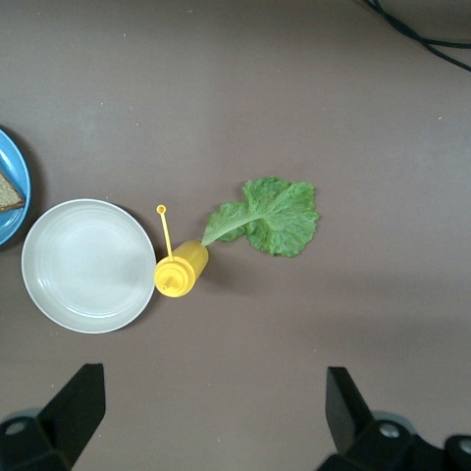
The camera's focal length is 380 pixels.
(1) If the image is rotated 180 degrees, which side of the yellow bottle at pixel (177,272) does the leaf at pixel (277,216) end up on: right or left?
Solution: Left
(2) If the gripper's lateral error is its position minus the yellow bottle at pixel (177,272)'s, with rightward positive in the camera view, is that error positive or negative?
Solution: Positive
